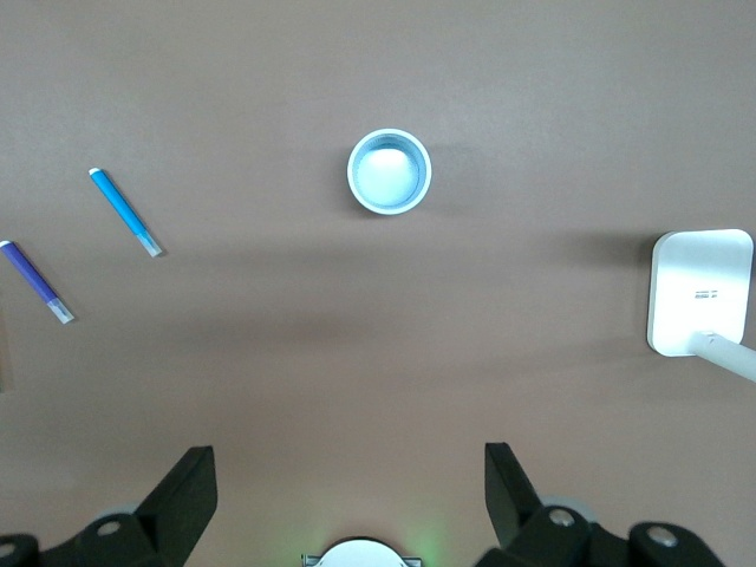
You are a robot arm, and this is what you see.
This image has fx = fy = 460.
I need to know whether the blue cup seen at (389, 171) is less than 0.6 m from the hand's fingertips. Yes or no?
Yes
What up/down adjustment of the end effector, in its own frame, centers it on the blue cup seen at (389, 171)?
Up 0.152 m
